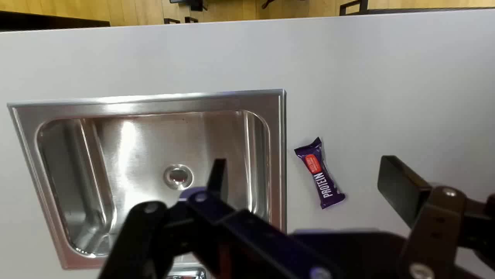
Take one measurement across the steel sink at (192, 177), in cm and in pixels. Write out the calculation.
True size ≈ 49.1 cm
Edge pixels: (34, 187), (286, 172)
Apparent size = √((286 - 34)² + (187 - 172)²) = 252 px
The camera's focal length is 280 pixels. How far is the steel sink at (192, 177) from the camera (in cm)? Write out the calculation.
Depth = focal length · true size / apparent size = 280 · 49.1 / 252 = 54.6 cm
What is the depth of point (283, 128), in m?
0.511
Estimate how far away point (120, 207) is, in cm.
67.7
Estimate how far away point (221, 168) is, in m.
0.145
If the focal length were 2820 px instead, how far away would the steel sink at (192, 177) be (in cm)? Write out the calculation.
Depth = focal length · true size / apparent size = 2820 · 49.1 / 252 = 549.5 cm
